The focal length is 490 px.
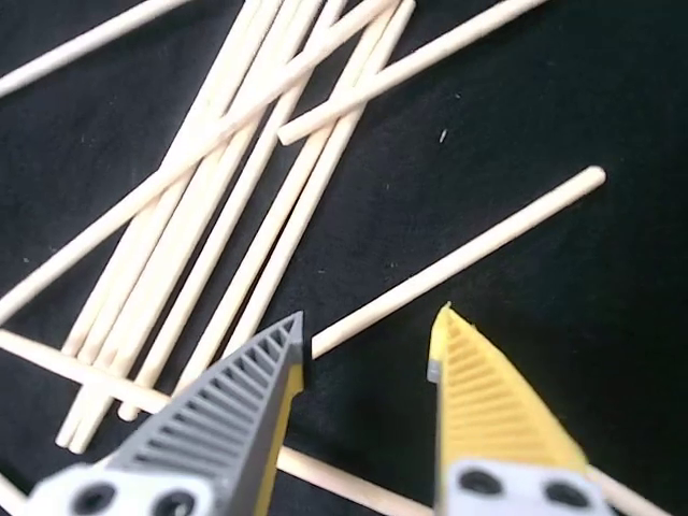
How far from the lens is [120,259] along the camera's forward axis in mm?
162

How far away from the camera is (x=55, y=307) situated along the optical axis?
0.543ft

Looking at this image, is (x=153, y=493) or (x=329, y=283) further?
(x=329, y=283)

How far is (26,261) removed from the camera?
171mm

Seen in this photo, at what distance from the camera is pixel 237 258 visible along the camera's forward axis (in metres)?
0.159

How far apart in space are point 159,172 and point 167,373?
0.066 metres

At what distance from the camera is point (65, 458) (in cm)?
15.4

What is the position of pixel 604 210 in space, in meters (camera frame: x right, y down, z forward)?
(0.081, -0.013, 0.146)

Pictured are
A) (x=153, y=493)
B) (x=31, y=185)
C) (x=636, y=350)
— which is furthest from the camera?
(x=31, y=185)

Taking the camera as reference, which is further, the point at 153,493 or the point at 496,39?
the point at 496,39

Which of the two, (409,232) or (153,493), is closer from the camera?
(153,493)

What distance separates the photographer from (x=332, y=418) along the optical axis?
145 millimetres

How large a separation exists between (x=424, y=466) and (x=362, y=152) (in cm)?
9.7

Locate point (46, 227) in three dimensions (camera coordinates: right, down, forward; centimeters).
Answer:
(-10.1, -0.9, 17.3)

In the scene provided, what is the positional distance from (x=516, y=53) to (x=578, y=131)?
0.033m

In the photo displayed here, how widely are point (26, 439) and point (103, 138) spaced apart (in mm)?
104

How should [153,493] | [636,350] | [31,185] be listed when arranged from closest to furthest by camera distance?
[153,493]
[636,350]
[31,185]

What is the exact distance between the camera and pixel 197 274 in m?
0.156

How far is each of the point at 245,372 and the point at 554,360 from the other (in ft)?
0.290

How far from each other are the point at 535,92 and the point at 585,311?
0.070 metres

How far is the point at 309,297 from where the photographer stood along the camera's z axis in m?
0.154

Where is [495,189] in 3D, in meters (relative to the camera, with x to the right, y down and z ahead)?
(0.051, -0.019, 0.152)

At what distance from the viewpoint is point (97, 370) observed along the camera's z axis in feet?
0.509
